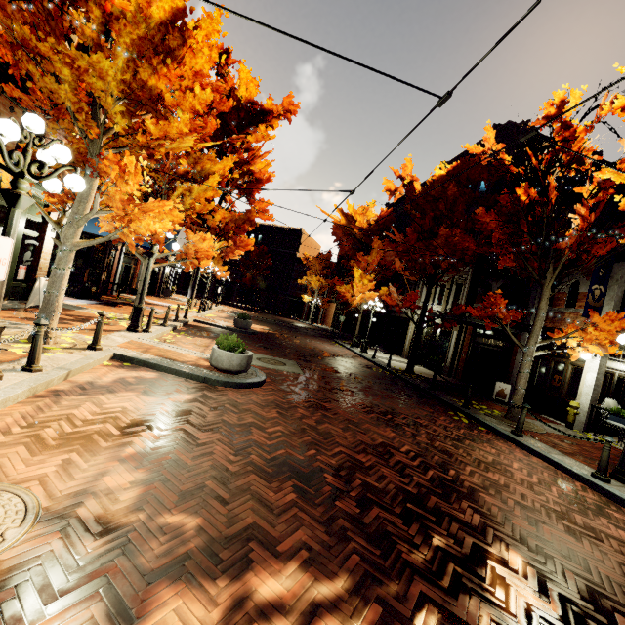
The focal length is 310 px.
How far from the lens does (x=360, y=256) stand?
856 inches

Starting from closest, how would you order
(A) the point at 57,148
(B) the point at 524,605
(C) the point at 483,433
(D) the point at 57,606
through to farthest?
(D) the point at 57,606
(B) the point at 524,605
(A) the point at 57,148
(C) the point at 483,433

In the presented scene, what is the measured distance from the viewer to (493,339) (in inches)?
624

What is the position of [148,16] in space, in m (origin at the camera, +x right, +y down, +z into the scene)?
(-3.02, -5.47, 5.77)

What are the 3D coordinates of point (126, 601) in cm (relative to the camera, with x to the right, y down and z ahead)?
(-123, 190, 206)

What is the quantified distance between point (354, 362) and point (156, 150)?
39.8ft

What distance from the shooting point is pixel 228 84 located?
1941 cm

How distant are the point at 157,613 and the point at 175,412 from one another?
10.9 ft

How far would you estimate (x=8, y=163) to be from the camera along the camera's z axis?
3951 mm

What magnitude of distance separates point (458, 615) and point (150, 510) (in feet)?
9.13

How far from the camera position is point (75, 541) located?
2.41 metres

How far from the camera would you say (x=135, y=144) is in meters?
6.69

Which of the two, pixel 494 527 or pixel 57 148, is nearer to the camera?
pixel 494 527

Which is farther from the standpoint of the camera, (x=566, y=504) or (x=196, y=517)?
(x=566, y=504)

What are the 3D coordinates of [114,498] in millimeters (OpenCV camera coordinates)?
(-1860, 1750, 2939)

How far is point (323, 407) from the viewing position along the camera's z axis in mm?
7207

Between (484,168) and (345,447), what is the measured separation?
12.2m

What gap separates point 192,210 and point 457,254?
11544 mm

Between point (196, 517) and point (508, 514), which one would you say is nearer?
point (196, 517)

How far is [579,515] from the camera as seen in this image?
484cm

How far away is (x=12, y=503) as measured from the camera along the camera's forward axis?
8.54 ft

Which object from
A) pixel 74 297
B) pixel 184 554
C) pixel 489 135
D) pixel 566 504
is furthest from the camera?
pixel 74 297

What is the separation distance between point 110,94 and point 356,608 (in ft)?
27.8
